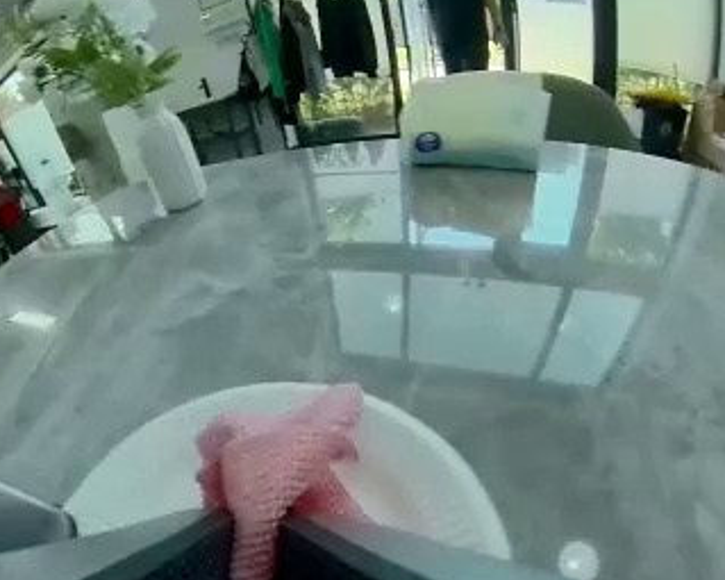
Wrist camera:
Prompt: What depth does the camera see the cloth at pixel (280, 449) at? Round it.
Response: 10 cm

Prompt: what's the gap in depth from the spot at (44, 290) to the spot at (235, 28)
Round it.
Response: 210 cm

Prompt: Tell me the distance between the plate at pixel (448, 494) and the cloth at pixel (280, 449). Round it.
Response: 6 cm

Prompt: Along the viewing direction, how far away is the plate at pixel (448, 494)? Round it.
Response: 10 cm

Prompt: Estimate the distance between the camera and the spot at (44, 371). Round it.
Response: 16 cm

Prompt: Straight-line distance, the spot at (544, 492) to the spot at (235, 28)? Round it.
Response: 332 cm

